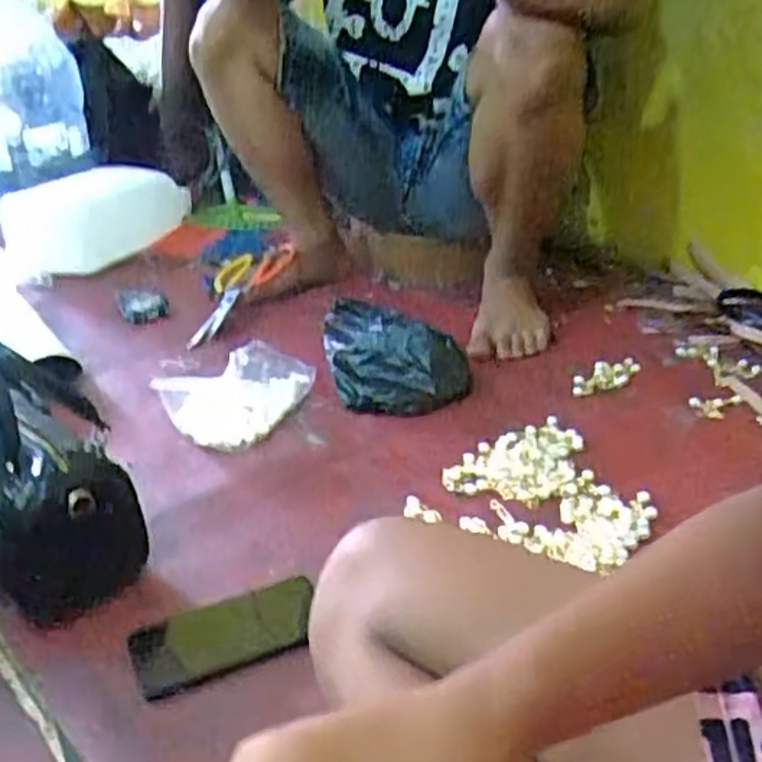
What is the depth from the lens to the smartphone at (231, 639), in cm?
72.7
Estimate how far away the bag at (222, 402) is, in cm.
101.4
